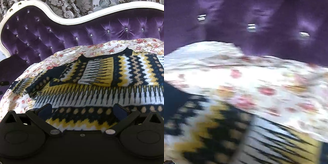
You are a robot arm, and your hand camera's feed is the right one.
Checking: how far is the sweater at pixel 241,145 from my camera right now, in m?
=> 0.232m
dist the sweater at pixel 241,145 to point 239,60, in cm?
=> 18.5cm
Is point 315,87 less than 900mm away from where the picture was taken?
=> Yes
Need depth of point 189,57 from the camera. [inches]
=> 14.2in
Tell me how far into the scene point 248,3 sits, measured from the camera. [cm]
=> 42.4cm
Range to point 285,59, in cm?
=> 44.5cm
